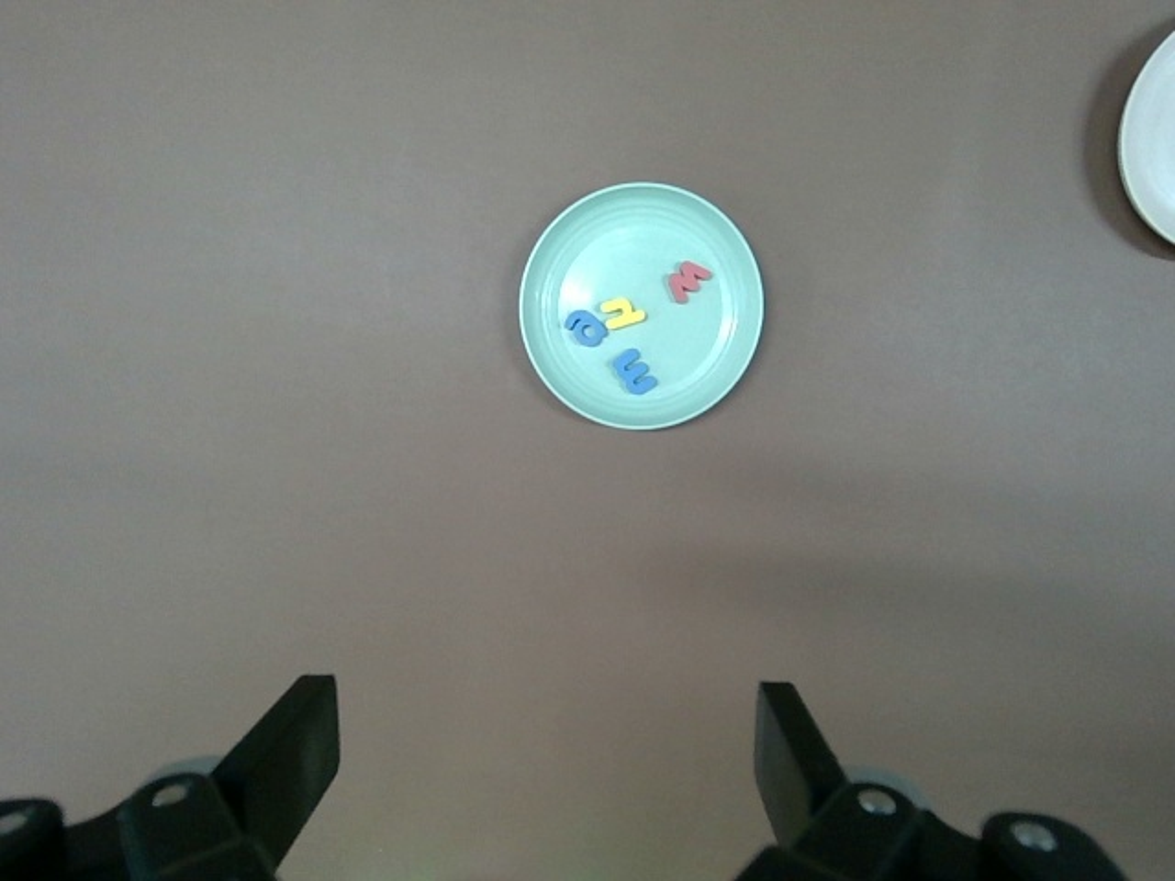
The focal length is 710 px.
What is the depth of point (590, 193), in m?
0.594
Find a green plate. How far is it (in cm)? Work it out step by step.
Position in the image: (650, 246)
Edge pixels: (641, 184), (641, 428)
Apparent size = 428 − 184 = 244 px
Physical size ≈ 19.8 cm
Distance from the camera = focal length × physical size / apparent size = 710 × 19.8 / 244 = 57.6 cm
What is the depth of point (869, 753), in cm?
65.8
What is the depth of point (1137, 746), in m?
0.652
